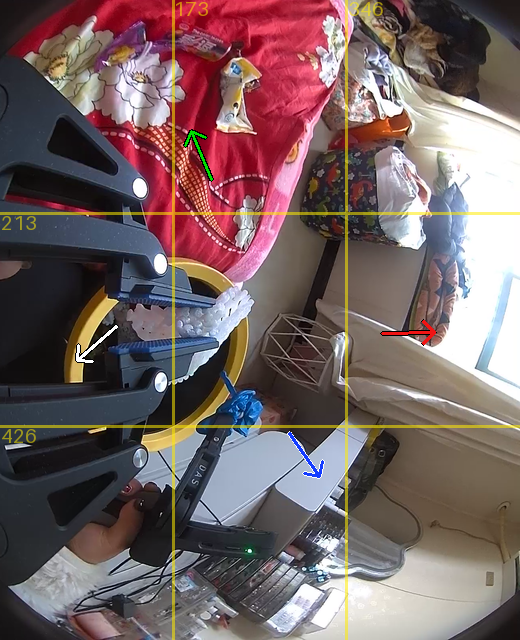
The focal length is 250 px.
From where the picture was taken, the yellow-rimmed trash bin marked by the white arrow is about 17.9 cm away.
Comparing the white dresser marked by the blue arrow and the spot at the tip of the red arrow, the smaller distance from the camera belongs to the white dresser marked by the blue arrow.
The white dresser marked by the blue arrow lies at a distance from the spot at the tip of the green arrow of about 84.1 cm.
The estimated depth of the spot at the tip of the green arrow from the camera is 19.3 cm.
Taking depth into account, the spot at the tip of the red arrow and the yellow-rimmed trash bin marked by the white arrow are 148.2 cm apart.
